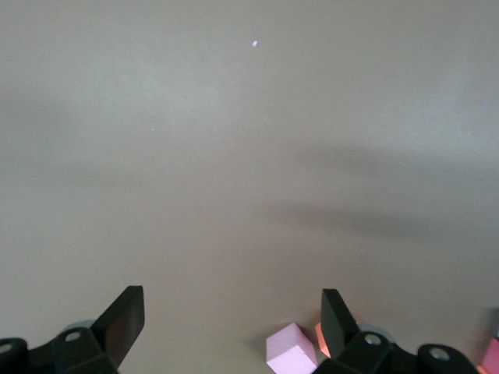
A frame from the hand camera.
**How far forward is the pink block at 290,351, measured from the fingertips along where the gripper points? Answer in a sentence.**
Moving straight along its axis, the tool tip reaches the level of the pink block at 290,351 after 311 mm.

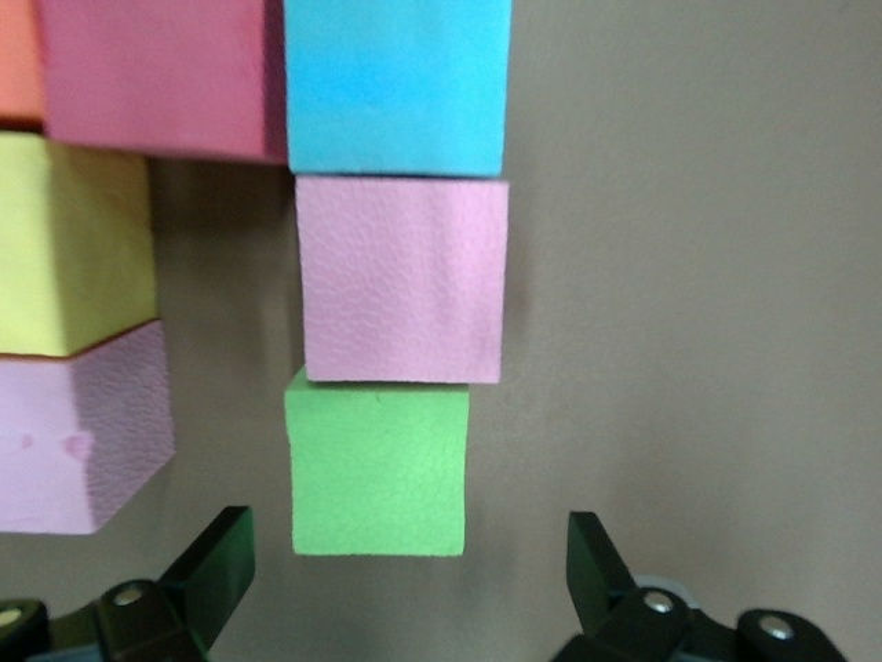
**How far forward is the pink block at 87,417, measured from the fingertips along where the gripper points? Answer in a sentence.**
Moving straight along its axis, the tool tip reaches the level of the pink block at 87,417 after 7 mm.

